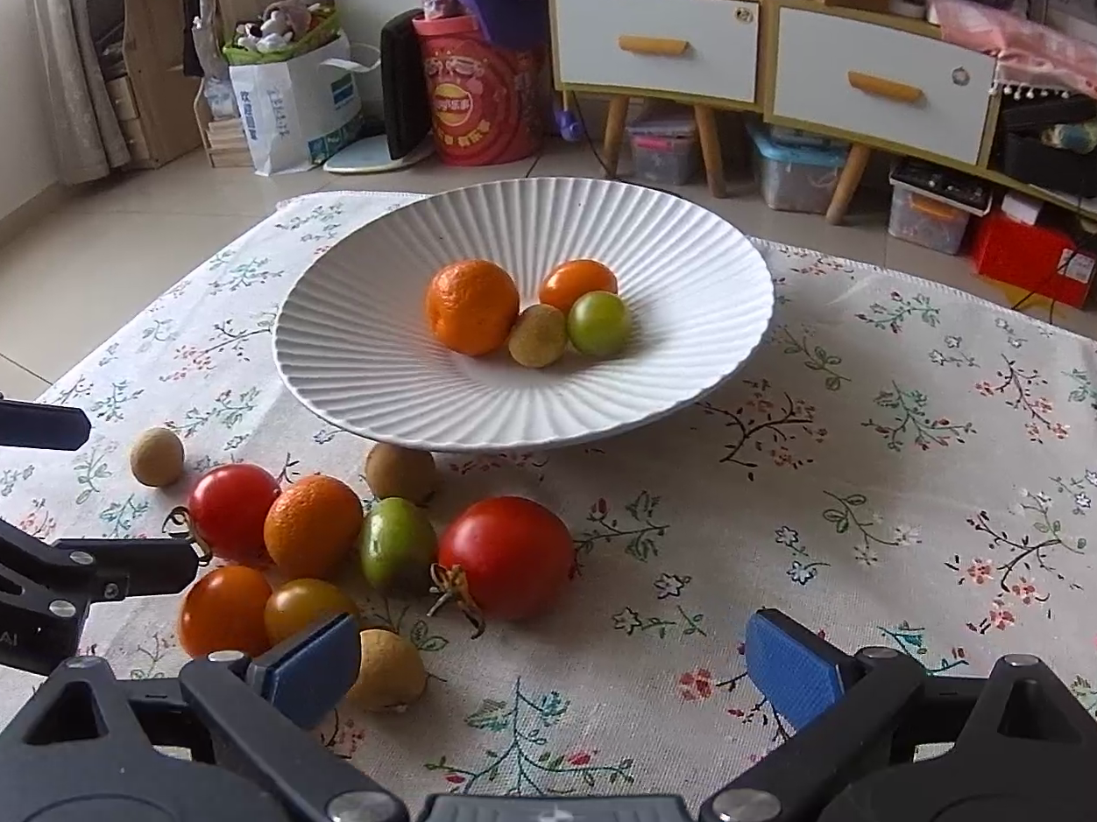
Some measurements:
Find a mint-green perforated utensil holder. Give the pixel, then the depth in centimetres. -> Not in view.
